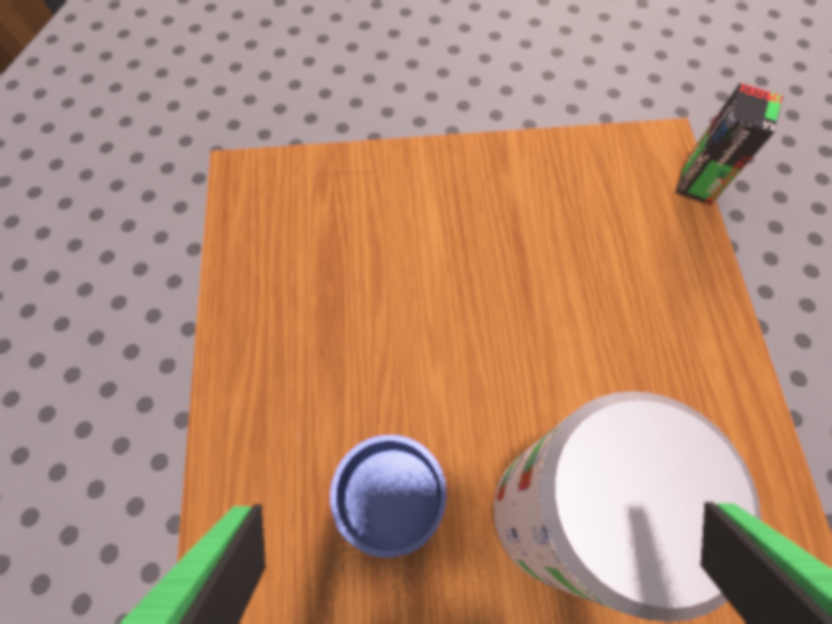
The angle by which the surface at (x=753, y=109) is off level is 0 degrees.
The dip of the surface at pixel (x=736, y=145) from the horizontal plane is 90 degrees.
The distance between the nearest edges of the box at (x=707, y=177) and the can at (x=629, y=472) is 18 cm.
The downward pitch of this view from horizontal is 67 degrees.
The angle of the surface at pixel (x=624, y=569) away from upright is 90 degrees.
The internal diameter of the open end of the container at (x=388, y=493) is 5 cm.
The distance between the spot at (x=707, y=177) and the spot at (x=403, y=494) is 25 cm.
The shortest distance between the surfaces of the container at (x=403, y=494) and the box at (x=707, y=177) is 23 cm.
